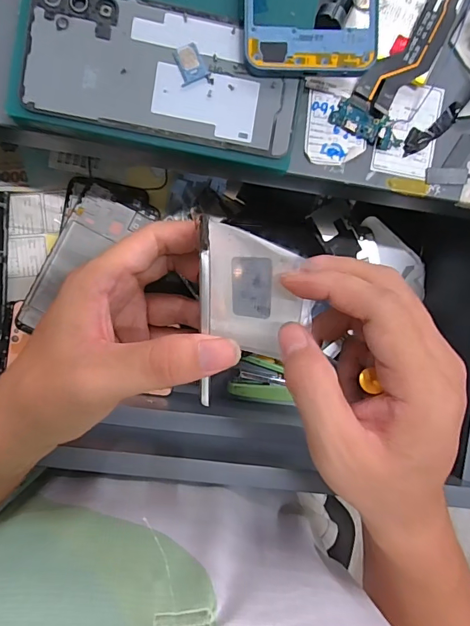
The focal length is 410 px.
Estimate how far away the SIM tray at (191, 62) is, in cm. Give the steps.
Opposite edges: (184, 45), (197, 82)
True size ≈ 2.2 cm
Apparent size = √((197 - 184)² + (82 - 45)²) = 39 px
Depth = focal length × true size / apparent size = 410 × 2.2 / 39 = 23.1 cm
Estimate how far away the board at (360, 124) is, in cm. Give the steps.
Opposite edges: (332, 110), (401, 144)
True size ≈ 4.9 cm
Apparent size = √((401 - 332)² + (144 - 110)²) = 77 px
Depth = focal length × true size / apparent size = 410 × 4.9 / 77 = 26.1 cm
